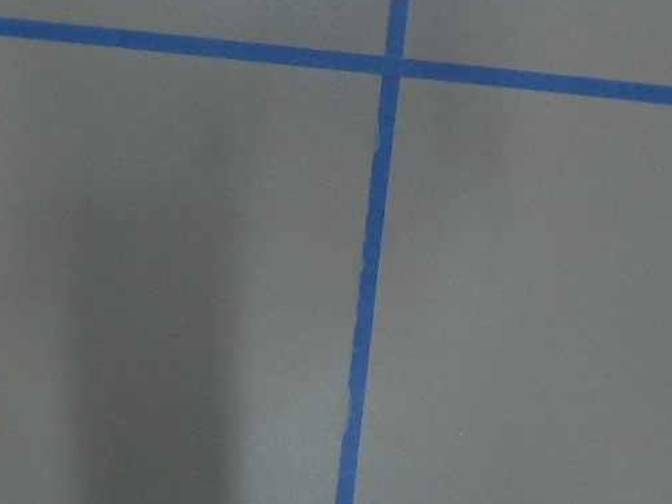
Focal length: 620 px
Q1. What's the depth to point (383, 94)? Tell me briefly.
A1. Point (383, 94) appears at a camera distance of 343 mm.

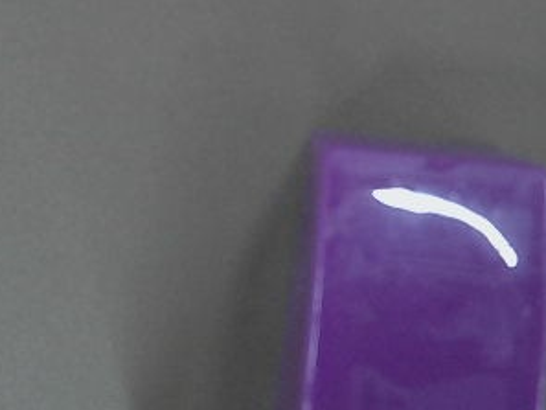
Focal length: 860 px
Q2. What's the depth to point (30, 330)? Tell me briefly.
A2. Point (30, 330) appears at a camera distance of 152 mm.

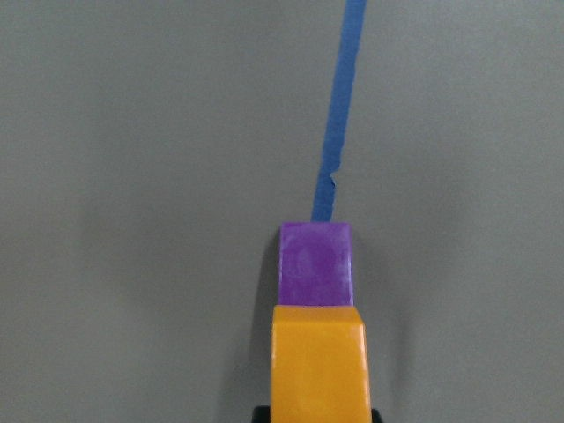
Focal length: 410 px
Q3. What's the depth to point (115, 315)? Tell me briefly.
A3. Point (115, 315) appears at a camera distance of 206 mm.

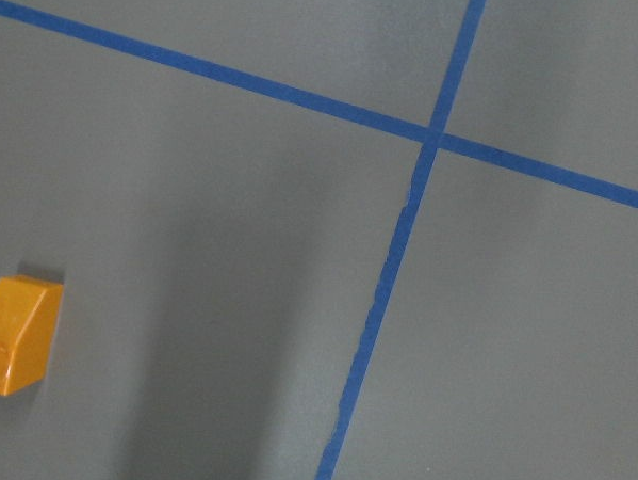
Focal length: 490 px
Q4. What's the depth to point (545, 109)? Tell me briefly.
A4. Point (545, 109) appears at a camera distance of 304 mm.

